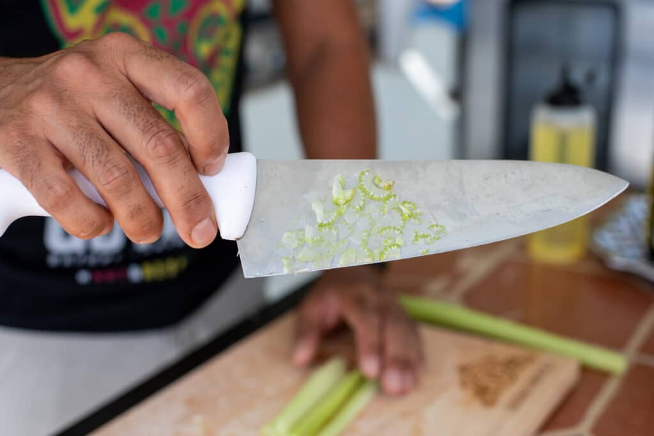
Estimate, in the real 3D scene, the distance from the celery on cutting board located at (x=511, y=332) to the knife blade located at (x=415, y=184). (Unit: cm) -> 22.6 centimeters
How far back from the lens is the celery on cutting board located at (x=511, y=332) in cm? -> 79.8 centimeters
From where this photo was taken, how far away is the spot at pixel (x=212, y=159) in cm? -> 57.4 centimeters
distance from camera to the knife blade located at (x=415, y=184) in cm? -> 61.3 centimeters
